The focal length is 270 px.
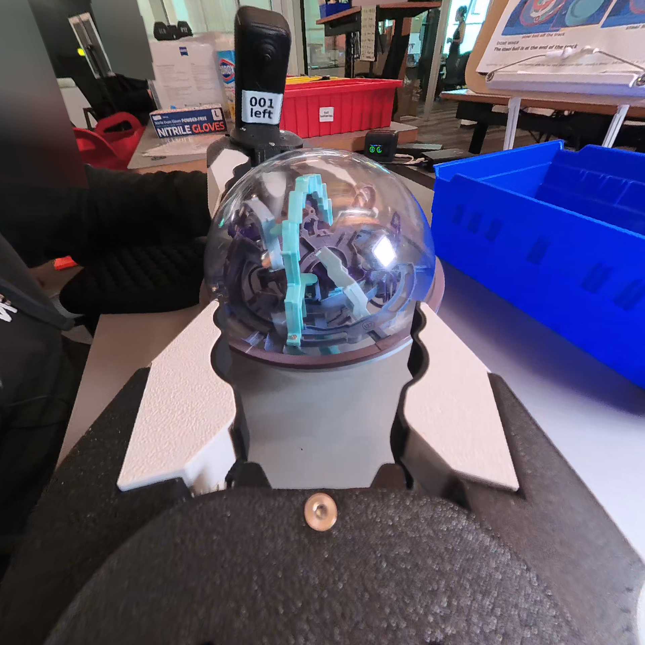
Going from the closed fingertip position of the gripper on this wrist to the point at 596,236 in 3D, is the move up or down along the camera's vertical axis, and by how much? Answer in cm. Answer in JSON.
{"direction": "up", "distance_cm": 4.7}

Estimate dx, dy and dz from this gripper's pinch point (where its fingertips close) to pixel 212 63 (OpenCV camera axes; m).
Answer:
(-0.368, -0.854, 0.755)

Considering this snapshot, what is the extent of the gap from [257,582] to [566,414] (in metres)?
0.24

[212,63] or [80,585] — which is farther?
[212,63]

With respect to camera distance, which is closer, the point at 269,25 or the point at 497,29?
the point at 269,25

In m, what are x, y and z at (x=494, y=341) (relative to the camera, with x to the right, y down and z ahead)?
(0.158, 0.017, 0.248)

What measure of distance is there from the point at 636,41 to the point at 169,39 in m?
1.47

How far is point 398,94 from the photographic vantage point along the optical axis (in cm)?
329.7

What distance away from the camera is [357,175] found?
0.465ft

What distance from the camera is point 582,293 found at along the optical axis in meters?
0.22

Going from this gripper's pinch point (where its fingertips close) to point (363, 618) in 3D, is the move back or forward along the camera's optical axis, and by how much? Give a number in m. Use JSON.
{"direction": "back", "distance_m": 0.114}

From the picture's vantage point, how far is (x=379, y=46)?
312.0cm

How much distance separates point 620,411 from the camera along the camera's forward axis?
0.640 ft

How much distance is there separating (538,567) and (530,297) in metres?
0.28

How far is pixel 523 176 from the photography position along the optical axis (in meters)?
0.36

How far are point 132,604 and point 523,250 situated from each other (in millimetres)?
316

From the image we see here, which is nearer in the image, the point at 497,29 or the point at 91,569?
the point at 91,569

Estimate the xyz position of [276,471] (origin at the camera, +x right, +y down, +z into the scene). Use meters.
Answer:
(-0.030, 0.098, 0.178)

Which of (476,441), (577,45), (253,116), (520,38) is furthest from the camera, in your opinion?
(520,38)

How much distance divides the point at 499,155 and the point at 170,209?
43.1 centimetres

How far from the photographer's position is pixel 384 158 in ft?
2.22

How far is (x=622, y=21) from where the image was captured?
1.009 feet

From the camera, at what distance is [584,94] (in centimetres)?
34.3

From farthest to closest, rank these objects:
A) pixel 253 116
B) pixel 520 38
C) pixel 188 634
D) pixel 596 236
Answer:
pixel 520 38 → pixel 253 116 → pixel 596 236 → pixel 188 634

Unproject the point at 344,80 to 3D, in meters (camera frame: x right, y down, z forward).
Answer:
(0.074, -0.808, 0.902)

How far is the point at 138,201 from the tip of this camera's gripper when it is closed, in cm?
36.7

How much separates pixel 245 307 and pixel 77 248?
39.8 centimetres
